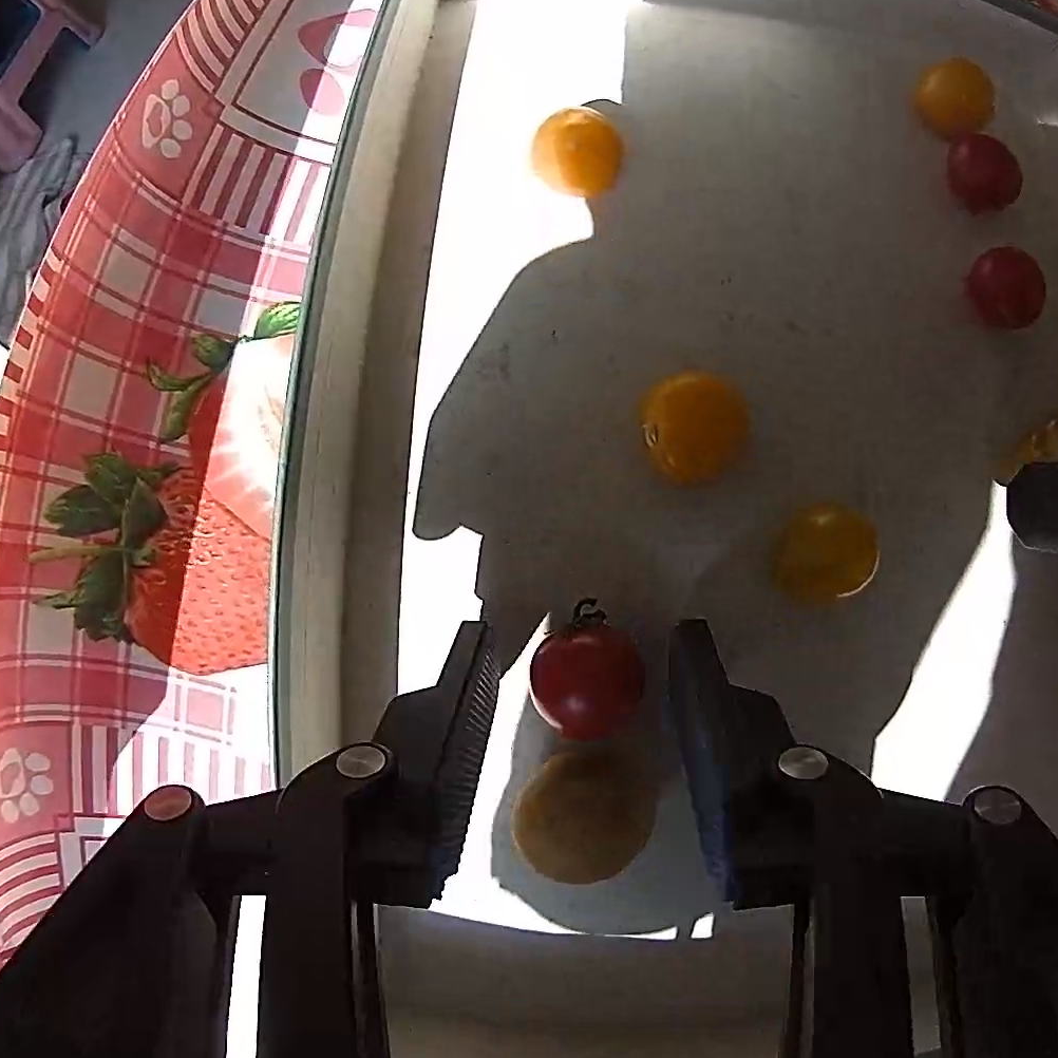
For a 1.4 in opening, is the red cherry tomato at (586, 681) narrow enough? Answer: yes
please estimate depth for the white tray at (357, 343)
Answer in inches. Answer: about 5.3 in
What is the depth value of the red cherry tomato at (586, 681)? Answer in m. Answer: about 0.112 m
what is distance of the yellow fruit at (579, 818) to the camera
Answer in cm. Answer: about 10.4 cm
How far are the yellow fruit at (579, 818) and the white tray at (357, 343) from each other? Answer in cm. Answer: about 10.6 cm
